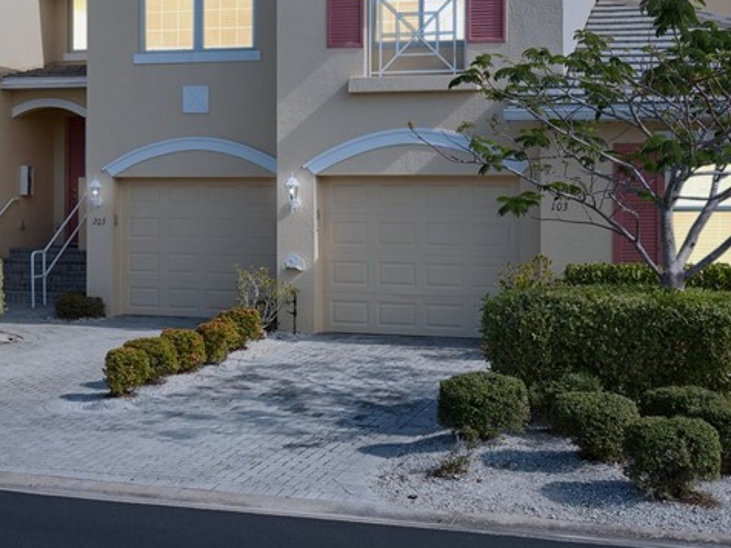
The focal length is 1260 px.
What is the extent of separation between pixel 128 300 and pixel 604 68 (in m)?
9.49

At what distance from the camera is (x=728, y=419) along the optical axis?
945 centimetres

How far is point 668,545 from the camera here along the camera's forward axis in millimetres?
8106

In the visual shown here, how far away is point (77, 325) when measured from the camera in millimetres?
17862

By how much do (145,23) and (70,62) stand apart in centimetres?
516

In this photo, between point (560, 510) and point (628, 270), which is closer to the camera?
point (560, 510)

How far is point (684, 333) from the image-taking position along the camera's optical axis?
35.7 feet

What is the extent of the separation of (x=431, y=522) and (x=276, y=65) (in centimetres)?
1036

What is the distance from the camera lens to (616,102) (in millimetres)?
14521

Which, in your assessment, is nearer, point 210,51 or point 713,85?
point 713,85

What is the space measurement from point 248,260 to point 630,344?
861 centimetres

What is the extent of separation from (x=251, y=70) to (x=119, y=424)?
319 inches

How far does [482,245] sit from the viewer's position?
54.9ft

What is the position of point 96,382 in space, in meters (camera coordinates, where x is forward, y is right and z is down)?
(13.32, -2.88, 1.16)

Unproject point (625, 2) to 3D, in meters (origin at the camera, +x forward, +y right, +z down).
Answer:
(18.70, 3.79, -3.99)

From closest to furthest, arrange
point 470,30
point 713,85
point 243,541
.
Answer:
1. point 243,541
2. point 713,85
3. point 470,30

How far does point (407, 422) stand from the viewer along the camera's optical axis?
1146 cm

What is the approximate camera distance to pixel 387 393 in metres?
12.9

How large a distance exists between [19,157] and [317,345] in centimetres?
928

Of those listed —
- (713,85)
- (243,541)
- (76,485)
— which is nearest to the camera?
(243,541)

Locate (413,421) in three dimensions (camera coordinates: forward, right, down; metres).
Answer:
(11.51, 0.41, 1.31)

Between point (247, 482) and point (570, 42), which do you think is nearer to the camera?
point (247, 482)

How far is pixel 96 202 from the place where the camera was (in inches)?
740
